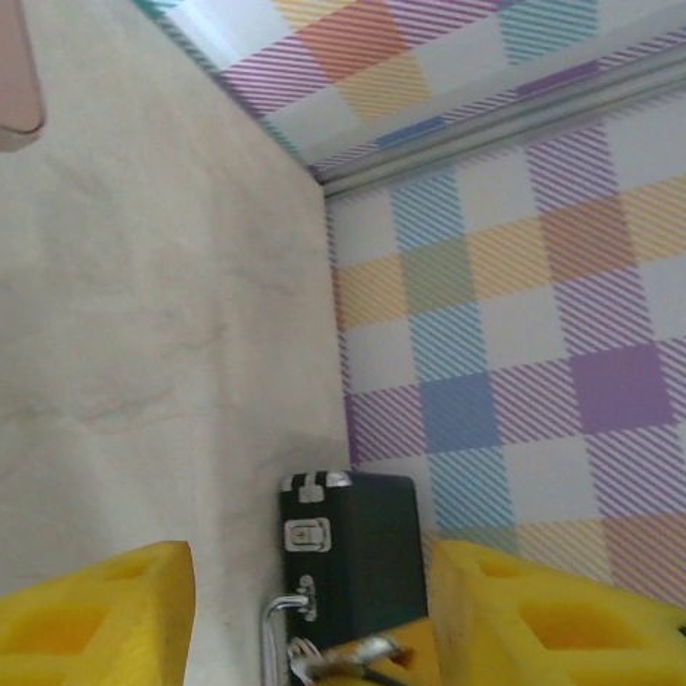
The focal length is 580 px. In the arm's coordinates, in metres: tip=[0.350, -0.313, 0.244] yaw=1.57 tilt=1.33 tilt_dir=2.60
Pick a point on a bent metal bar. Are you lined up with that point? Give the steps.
Bent metal bar: pixel (272, 635)
Going straight down, the gripper lands: left of the image
Error right in the image ≈ 0.355 m
Error up in the image ≈ 0.019 m
Image right, in the arm's axes = (cos(yaw), sin(yaw)) = (cos(1.57), sin(1.57)) = (0.001, 1.000)
Image up, in the arm's axes = (-sin(yaw), cos(yaw)) = (-1.000, 0.001)
Move = error right × image right + error up × image up = 0.355 × (0.001, 1.000) + 0.019 × (-1.000, 0.001) = (-0.019, 0.355) m
Goal = tip + move = (0.350, -0.313) + (-0.019, 0.355) = (0.331, 0.042) m
Distance to move = √((-0.019)² + 0.355²) = 0.356 m
Lined up (within 0.02 m)? 0.356 ≥ 0.02, so no
